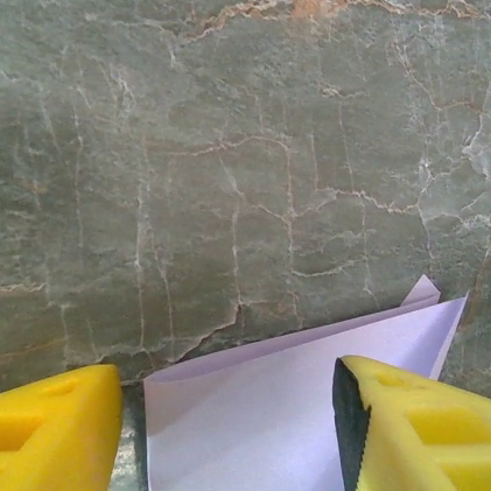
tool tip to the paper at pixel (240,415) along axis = 6 millimetres.
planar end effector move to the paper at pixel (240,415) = Right 2 millimetres; down 17 millimetres.
